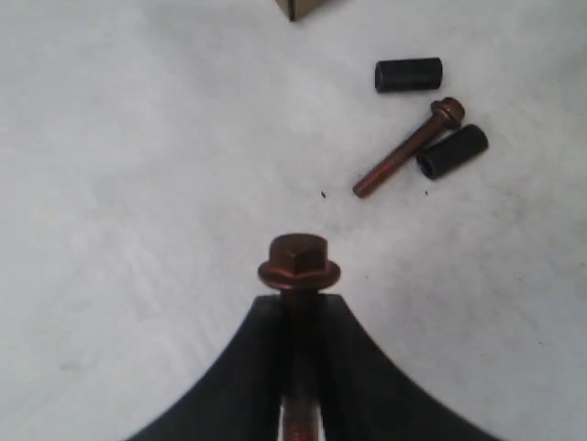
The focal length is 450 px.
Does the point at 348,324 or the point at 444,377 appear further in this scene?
the point at 444,377

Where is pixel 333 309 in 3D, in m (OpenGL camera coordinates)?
(0.009, -0.025, -0.104)

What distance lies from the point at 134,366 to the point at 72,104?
0.524 feet

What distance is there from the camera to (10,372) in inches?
9.75

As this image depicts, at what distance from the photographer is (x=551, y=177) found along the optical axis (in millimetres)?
277

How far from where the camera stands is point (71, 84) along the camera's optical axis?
28.2 cm

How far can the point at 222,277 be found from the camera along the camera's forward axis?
26.1cm

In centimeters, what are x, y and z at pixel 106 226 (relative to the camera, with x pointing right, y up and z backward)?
(-10.9, -1.5, -26.5)

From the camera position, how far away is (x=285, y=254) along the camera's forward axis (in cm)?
10.1

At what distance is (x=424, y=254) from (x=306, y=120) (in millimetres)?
107

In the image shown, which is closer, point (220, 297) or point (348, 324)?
point (348, 324)

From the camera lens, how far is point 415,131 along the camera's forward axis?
0.274 metres

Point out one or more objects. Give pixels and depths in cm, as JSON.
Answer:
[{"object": "copper bolt", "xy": [298, 266], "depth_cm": 10.1}, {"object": "white cloth", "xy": [138, 138], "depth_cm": 27.6}, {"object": "loose bolt", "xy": [408, 150], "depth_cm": 26.8}]

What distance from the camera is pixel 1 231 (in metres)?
0.263

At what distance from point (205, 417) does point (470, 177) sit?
246 mm

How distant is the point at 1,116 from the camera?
0.908 feet

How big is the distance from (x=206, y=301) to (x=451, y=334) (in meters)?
0.140
